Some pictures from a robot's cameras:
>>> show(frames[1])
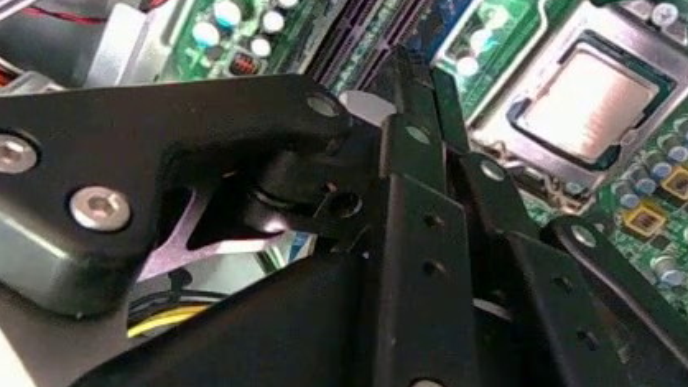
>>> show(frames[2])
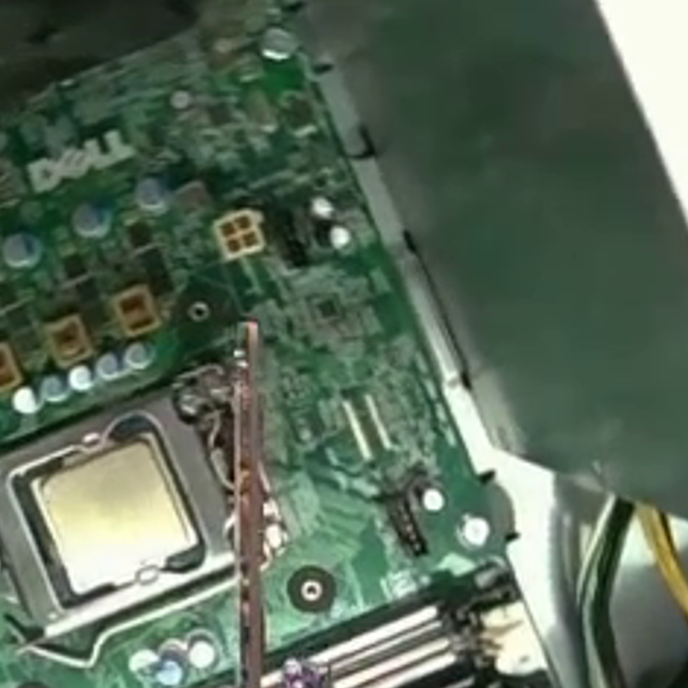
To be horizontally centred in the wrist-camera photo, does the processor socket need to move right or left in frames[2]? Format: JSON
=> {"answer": "right"}
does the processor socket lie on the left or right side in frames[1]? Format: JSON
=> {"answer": "right"}
